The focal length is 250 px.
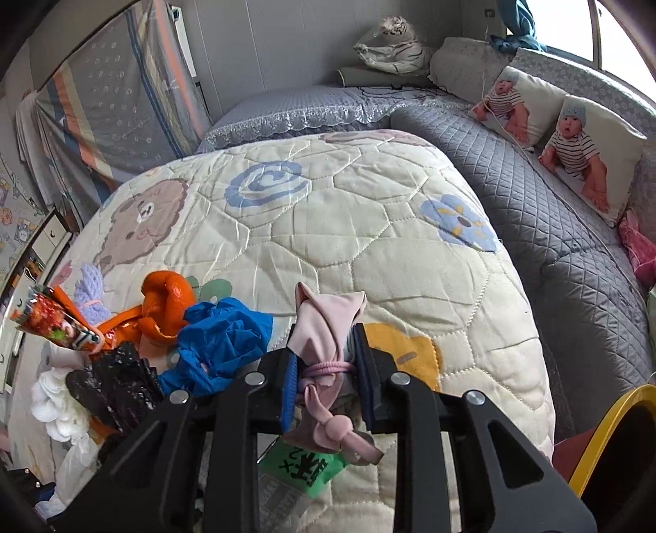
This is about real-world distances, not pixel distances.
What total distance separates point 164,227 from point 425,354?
1.071 ft

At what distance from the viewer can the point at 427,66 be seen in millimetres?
1351

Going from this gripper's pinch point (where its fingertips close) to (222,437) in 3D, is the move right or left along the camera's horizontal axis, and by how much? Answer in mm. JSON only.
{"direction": "left", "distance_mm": 29}

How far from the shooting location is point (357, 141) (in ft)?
1.11

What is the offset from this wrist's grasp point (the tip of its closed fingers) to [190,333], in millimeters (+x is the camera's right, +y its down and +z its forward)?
(-85, 5, 5)

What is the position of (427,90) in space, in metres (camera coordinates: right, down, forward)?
(0.660, -1.161, 1.270)

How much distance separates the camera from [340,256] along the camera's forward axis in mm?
198

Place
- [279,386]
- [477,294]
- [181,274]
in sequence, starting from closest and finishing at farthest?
[279,386]
[477,294]
[181,274]

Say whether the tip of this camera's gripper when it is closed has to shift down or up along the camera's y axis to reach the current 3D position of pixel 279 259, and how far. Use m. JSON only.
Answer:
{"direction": "up", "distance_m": 0.042}

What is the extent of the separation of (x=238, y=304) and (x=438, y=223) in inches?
7.01

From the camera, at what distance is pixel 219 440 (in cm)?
4.9

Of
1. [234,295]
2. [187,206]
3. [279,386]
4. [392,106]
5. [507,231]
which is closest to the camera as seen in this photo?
[279,386]

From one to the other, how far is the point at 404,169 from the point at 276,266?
0.18 meters

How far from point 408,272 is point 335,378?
10.8cm

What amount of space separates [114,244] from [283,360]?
1.195 ft

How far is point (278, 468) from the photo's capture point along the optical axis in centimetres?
8.6

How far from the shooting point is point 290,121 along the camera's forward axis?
1029 mm

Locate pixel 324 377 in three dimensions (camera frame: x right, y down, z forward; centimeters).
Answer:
(-0.1, 4.4, 9.3)

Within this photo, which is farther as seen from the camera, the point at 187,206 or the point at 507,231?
the point at 507,231

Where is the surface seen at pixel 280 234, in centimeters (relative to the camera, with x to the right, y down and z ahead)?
(-4.4, -3.0, 22.9)

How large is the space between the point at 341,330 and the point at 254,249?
143 millimetres

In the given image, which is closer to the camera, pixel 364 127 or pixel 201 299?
pixel 201 299

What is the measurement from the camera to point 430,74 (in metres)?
1.37

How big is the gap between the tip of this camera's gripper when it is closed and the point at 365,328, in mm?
34

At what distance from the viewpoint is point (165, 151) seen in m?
1.40

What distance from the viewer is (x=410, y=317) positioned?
0.15 meters

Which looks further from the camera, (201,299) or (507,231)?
(507,231)
